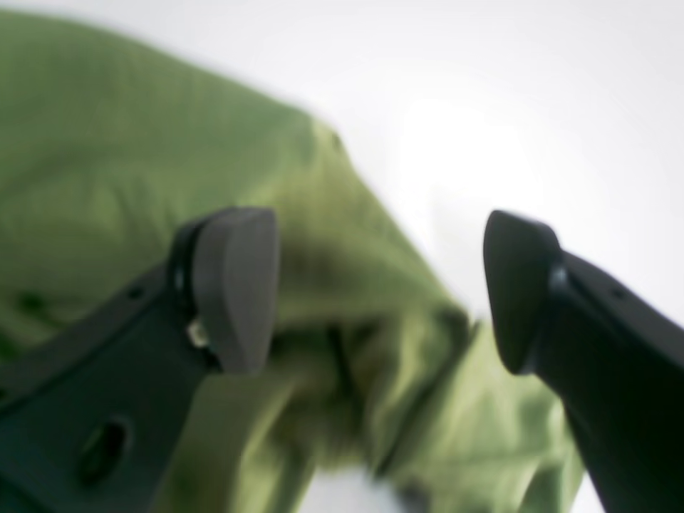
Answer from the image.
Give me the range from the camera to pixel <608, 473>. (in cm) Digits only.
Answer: 6.5
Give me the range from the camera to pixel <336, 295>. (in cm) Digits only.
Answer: 18.8
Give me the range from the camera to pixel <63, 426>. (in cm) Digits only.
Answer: 5.9
